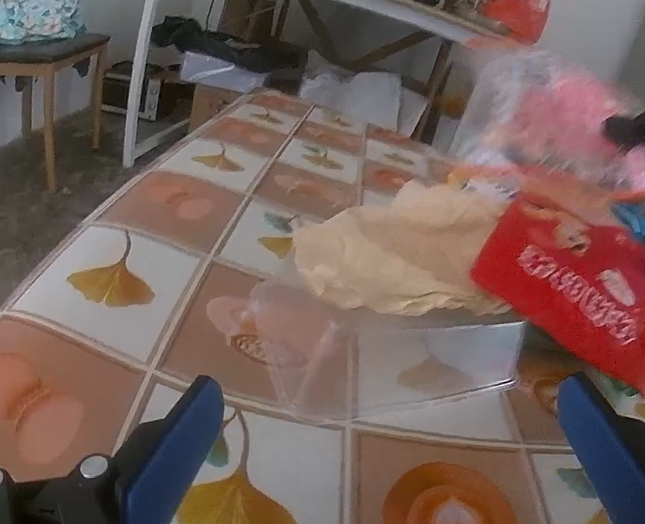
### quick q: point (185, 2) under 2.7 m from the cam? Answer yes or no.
yes

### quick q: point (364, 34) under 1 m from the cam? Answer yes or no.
no

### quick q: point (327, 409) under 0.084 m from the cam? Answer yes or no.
no

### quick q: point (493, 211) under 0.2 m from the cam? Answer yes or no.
no

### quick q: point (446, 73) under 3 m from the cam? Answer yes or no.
yes

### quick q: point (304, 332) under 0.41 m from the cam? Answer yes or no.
yes

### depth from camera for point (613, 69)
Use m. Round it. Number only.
1.8

